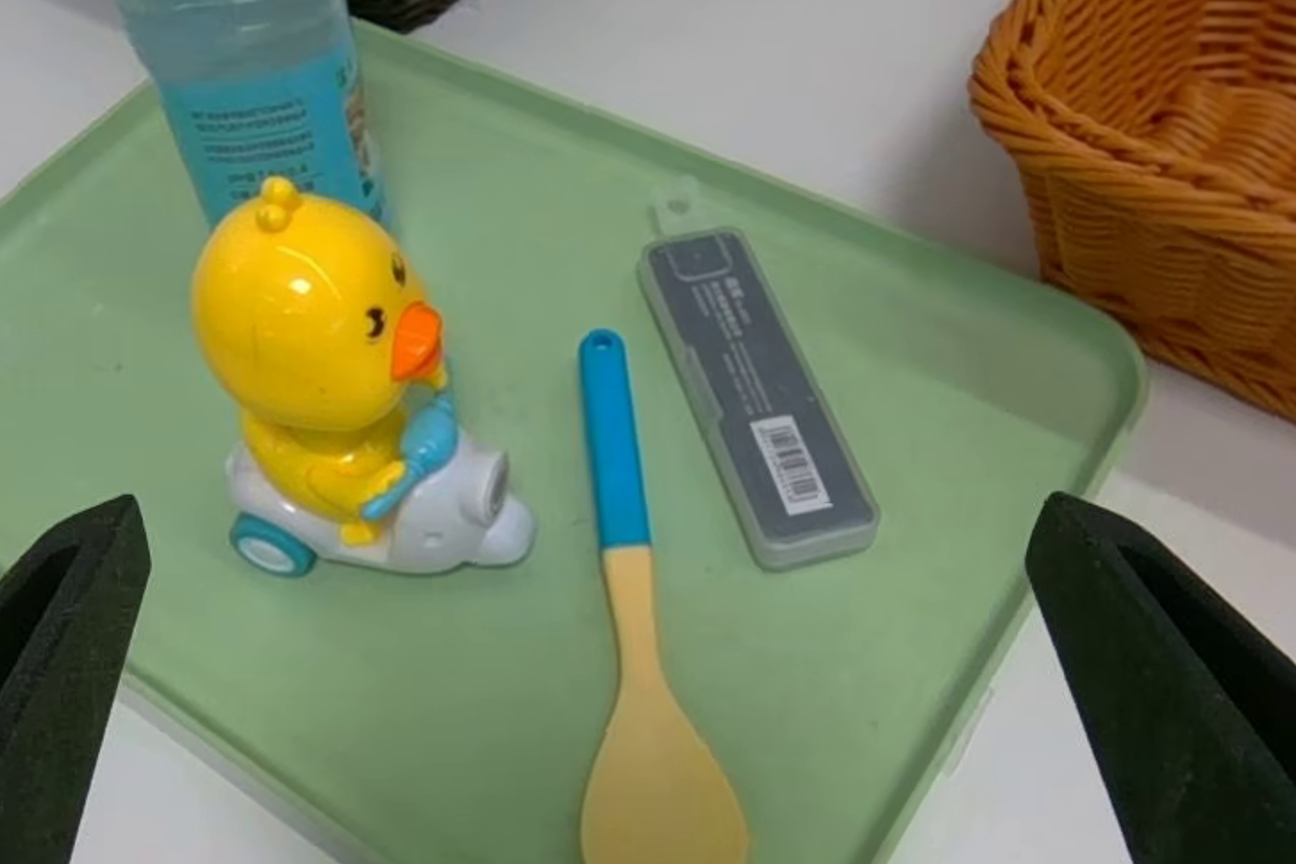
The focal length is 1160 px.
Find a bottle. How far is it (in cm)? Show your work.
Position in the image: (232, 0)
Edges: (162, 96), (355, 59)
Apparent span = sqrt((355 - 162)^2 + (96 - 59)^2) = 197 px
Actual span ≈ 5.3 cm
Distance from the camera = focal length * actual span / apparent span = 1160 * 5.3 / 197 = 31.2 cm
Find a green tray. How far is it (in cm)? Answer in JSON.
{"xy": [11, 398], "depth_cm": 39.8}
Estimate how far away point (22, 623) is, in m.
0.098
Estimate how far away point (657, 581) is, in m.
0.337
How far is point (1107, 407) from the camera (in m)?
0.351
